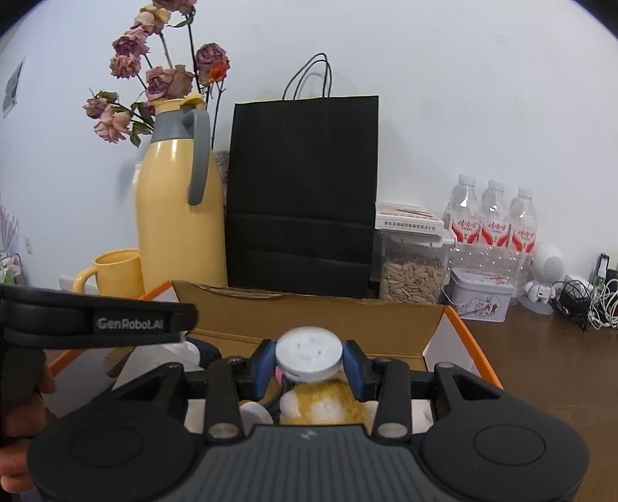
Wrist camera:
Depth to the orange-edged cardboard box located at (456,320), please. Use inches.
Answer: 10.0 in
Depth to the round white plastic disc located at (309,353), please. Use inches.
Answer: 5.5 in
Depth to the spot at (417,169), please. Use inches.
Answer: 18.9 in
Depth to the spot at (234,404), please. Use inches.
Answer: 2.6 in
